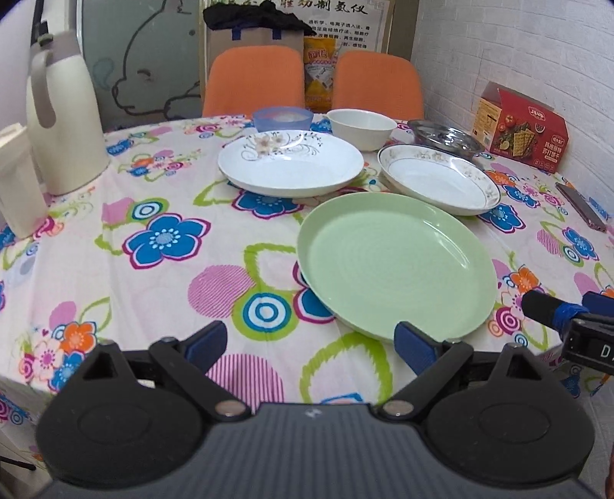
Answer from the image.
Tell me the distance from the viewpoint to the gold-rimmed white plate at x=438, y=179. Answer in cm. 39.2
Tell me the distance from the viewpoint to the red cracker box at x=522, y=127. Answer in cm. 48.4
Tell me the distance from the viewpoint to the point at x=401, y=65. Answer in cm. 92.0
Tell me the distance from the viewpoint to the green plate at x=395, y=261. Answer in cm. 25.7
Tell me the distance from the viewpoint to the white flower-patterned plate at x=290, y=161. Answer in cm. 39.0
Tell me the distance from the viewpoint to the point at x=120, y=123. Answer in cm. 128.6
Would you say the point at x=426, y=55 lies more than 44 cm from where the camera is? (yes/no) Yes
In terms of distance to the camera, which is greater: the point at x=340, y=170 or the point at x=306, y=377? point at x=340, y=170
